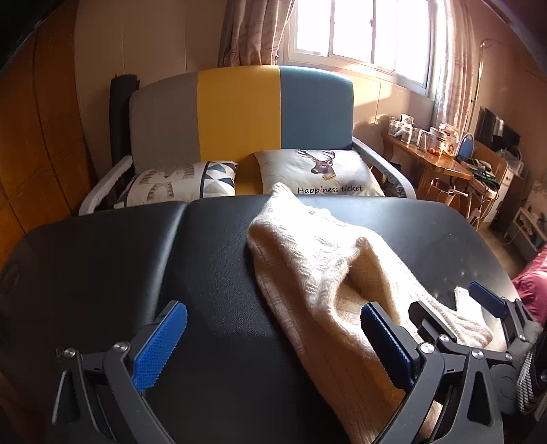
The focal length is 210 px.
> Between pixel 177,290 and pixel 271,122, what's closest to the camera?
Of pixel 177,290 and pixel 271,122, the lower depth value goes to pixel 177,290.
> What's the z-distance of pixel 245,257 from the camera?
The distance from the camera to pixel 245,257 is 37 cm.
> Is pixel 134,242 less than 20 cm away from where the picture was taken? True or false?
False.
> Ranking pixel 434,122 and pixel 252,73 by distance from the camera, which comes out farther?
Between pixel 434,122 and pixel 252,73, the greater distance from the camera belongs to pixel 434,122.
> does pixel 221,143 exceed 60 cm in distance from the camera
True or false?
True.
